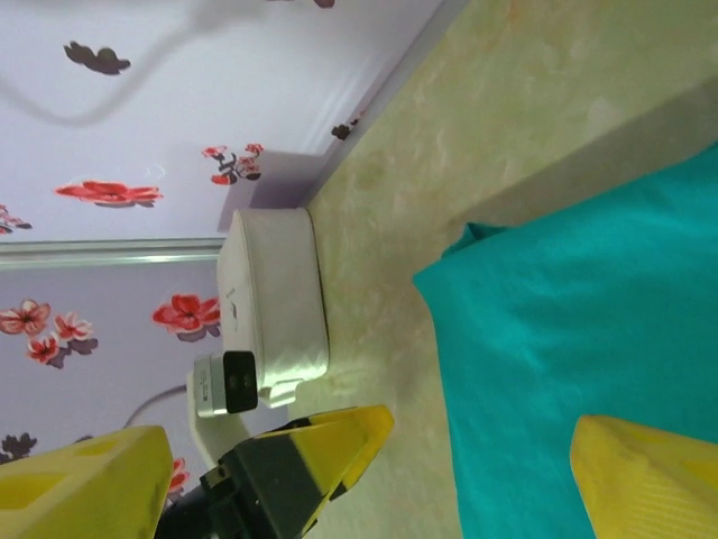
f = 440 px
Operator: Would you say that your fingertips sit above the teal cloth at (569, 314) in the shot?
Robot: no
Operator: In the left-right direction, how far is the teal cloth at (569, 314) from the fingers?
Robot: right by 8.2 cm
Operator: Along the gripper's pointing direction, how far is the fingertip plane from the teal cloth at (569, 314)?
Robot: 8.3 cm
